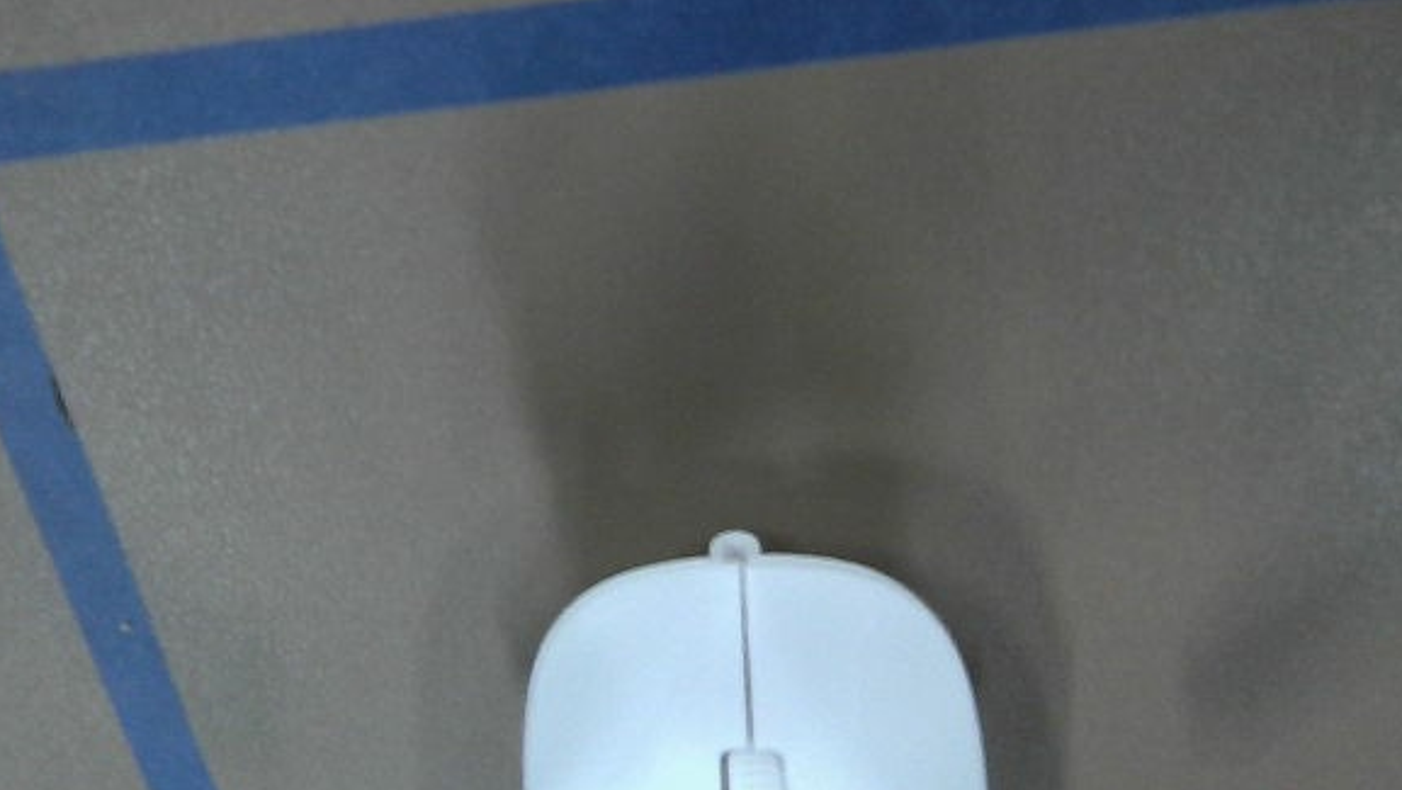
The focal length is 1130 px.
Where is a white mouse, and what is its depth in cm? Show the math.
Pixel: (737, 701)
Opposite edges: (528, 692), (970, 692)
Apparent span = 970 - 528 = 442 px
Physical span: about 5.3 cm
Depth = focal length * physical span / apparent span = 1130 * 5.3 / 442 = 13.5 cm
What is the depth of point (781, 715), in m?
0.13
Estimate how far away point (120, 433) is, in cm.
14.8
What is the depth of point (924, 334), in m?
0.14
